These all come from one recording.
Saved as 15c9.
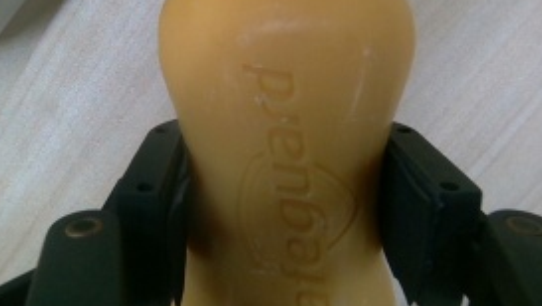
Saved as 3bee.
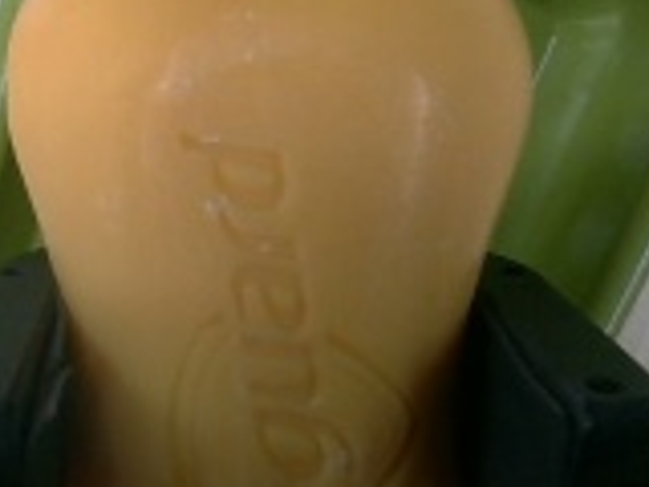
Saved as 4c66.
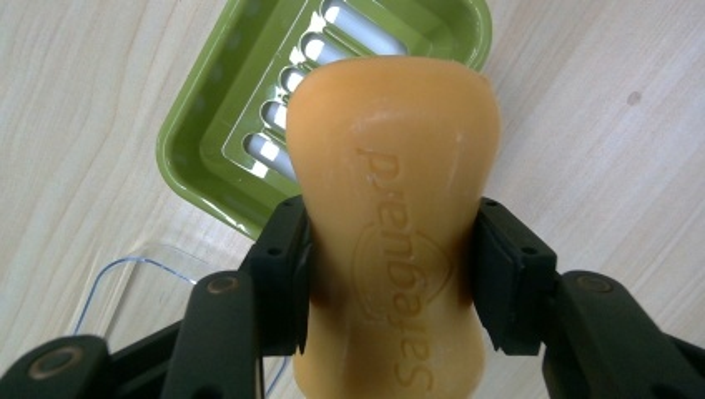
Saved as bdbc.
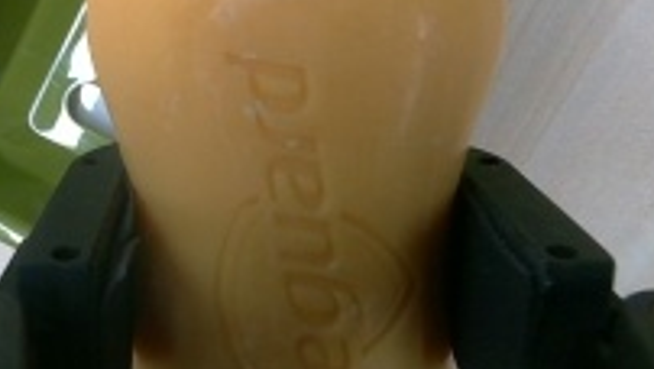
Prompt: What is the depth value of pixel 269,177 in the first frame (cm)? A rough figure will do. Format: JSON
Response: {"result_cm": 8}

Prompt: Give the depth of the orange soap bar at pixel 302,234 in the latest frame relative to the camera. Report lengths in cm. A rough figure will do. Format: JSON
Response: {"result_cm": 8}

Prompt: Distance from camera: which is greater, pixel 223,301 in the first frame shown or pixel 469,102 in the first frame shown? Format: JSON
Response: {"result": "pixel 469,102 in the first frame shown"}

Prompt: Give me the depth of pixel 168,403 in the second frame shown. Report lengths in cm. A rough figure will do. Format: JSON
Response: {"result_cm": 8}

